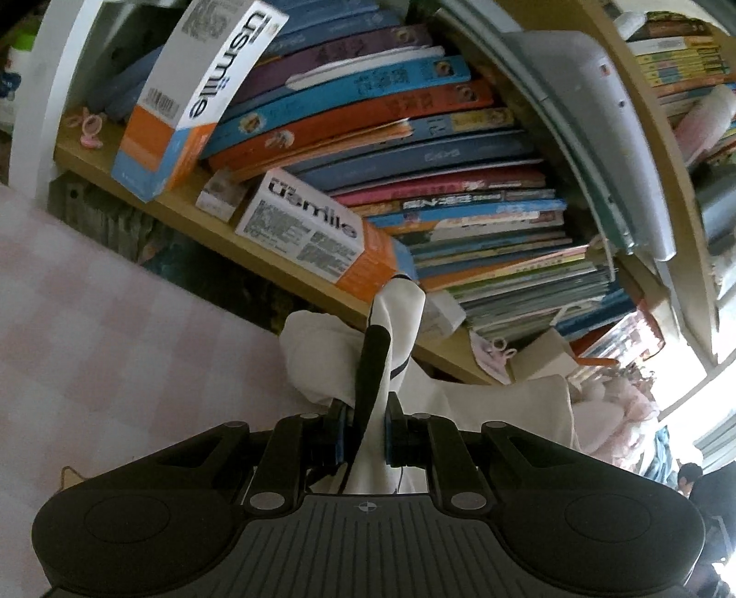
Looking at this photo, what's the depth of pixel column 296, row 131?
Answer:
22.8 centimeters
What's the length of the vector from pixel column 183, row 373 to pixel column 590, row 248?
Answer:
39.9 centimeters
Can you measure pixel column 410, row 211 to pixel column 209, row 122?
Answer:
17.4 centimeters
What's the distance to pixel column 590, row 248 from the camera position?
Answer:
32.2 centimeters
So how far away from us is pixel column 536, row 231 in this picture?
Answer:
31.8 centimeters
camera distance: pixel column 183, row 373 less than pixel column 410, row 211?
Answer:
yep
